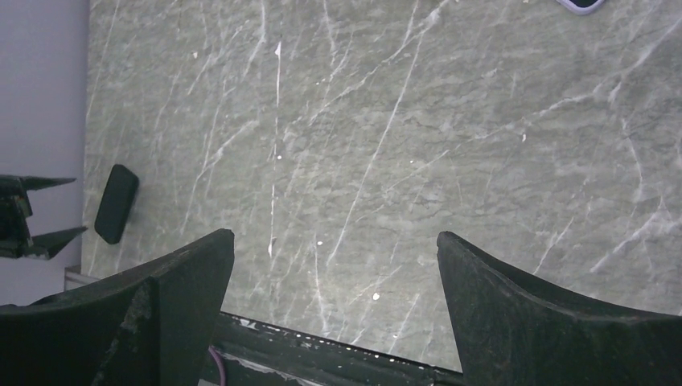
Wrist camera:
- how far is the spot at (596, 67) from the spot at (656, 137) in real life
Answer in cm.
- Roughly 9.1 cm in a straight line.
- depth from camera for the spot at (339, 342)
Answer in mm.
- The camera is 482 mm from the spot at (339, 342).
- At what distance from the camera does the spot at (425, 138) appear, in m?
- 0.433 m, roughly.
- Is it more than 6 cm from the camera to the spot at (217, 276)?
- Yes.
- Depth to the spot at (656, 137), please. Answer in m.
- Somewhere near 0.338 m.
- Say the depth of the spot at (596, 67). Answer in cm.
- Somewhere near 35.9 cm.
